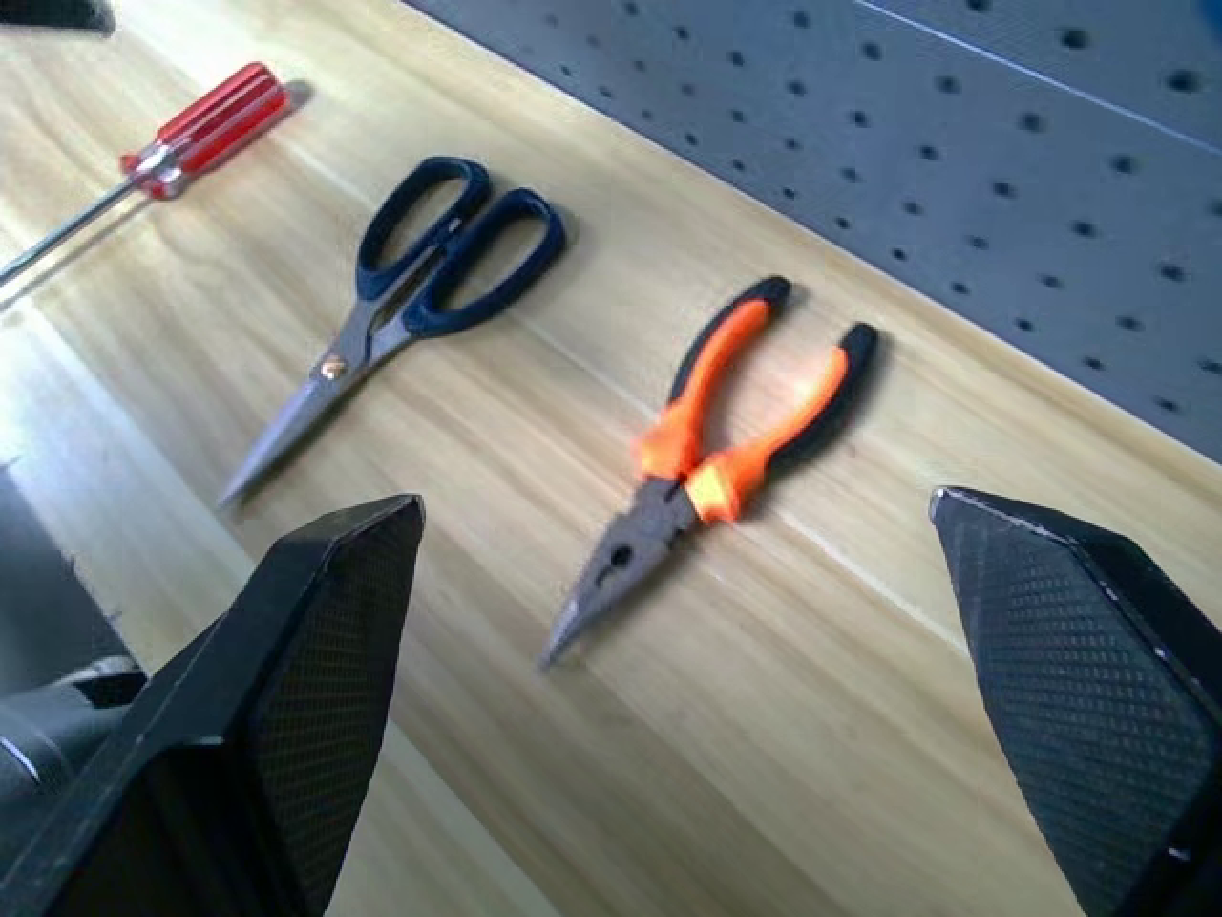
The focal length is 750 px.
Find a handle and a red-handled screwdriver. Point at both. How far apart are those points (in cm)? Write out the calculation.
Handle: pixel (440, 170), depth ≈ 33.0 cm
Red-handled screwdriver: pixel (205, 132), depth ≈ 36.5 cm
Difference in the image plane ≈ 12.8 cm
Depth difference = 36.5 - 33.0 = 3.5 cm
Total distance = √(difference in the image plane² + depth difference²) = √(12.8² + 3.5²) = 13.3 cm
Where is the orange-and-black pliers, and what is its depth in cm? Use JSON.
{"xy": [684, 491], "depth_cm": 25.0}
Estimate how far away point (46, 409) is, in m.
0.320
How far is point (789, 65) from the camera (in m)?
0.243
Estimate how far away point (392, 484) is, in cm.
27.7
